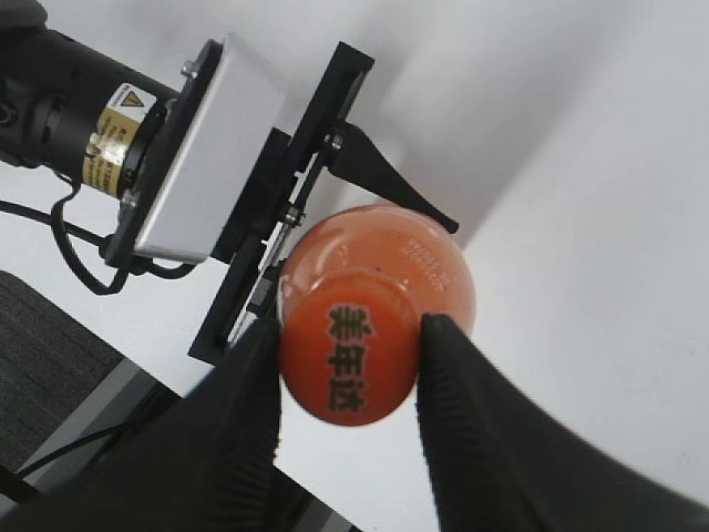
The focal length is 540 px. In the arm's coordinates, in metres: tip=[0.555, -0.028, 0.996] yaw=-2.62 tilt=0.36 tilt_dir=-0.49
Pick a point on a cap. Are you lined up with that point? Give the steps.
Cap: at (349, 359)
Where the gripper would land: (351, 359)
Offset right in the image ≈ 0.002 m
Offset up in the image ≈ 0.003 m
Image right, in the arm's axes = (cos(yaw), sin(yaw)) = (cos(-2.62), sin(-2.62)) = (-0.867, -0.498)
Image up, in the arm's axes = (-sin(yaw), cos(yaw)) = (0.498, -0.867)
Move = offset right · image right + offset up · image up = 0.002 · (-0.867, -0.498) + 0.003 · (0.498, -0.867) = (0.000, -0.004) m
Target = tip + move = (0.555, -0.028) + (0.000, -0.004) = (0.555, -0.032) m
Length of the move = √(0.000² + (-0.004)²) = 0.004 m
Lined up (within 0.02 m)? 0.004 < 0.02, so yes
